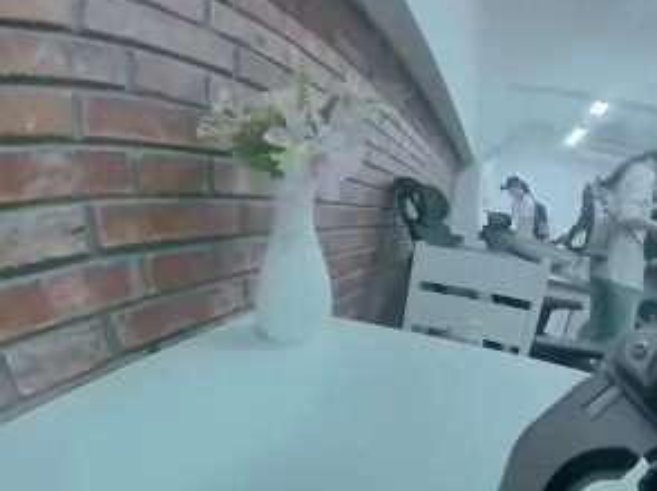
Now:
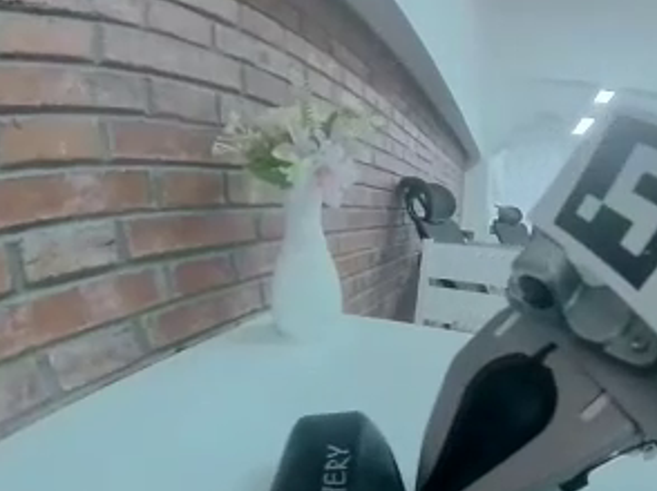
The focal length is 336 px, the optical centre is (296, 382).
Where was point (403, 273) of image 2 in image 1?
[393, 275]
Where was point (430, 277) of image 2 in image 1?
[420, 281]
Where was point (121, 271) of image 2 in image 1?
[90, 262]
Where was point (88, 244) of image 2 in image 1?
[53, 231]
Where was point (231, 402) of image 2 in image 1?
[207, 415]
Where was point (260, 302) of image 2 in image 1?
[243, 301]
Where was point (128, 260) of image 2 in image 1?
[98, 250]
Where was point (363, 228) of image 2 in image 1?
[354, 227]
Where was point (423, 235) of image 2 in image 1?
[415, 237]
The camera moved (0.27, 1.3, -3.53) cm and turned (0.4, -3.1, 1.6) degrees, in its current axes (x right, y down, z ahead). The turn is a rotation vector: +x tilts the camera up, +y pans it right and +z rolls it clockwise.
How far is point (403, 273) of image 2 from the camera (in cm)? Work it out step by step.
Match in image 1: (393, 275)
Lens distortion: small
Corrected for the turn = (393, 275) rotated by (-0.4, 3.1, -1.6) degrees = (410, 273)
Shift in x = 410 - 403 = 7 px, too small to triangulate
Depth ~ 126.6 cm
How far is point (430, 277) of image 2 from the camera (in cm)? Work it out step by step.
Match in image 1: (420, 281)
Lens distortion: too large to triangulate
Depth ~ 91.5 cm
